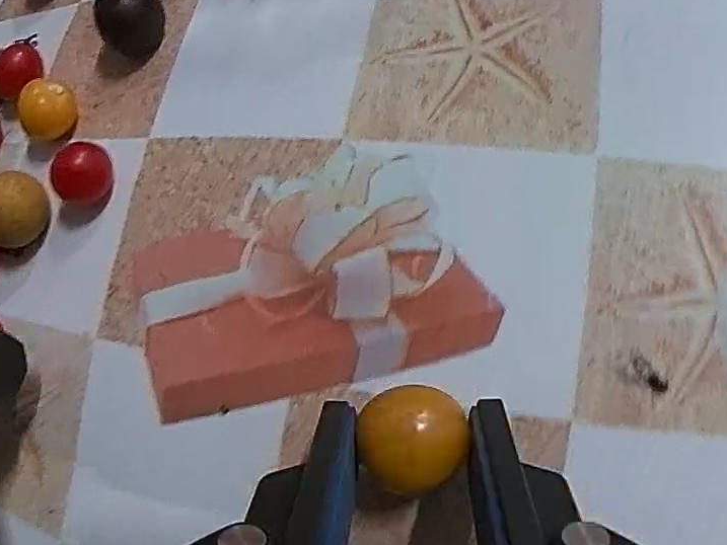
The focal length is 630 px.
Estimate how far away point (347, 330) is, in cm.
15.0
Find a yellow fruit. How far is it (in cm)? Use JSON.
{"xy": [410, 431], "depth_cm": 11.2}
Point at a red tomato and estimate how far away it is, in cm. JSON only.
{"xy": [82, 170], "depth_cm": 16.7}
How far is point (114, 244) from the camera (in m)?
0.174
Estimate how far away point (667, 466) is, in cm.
12.4
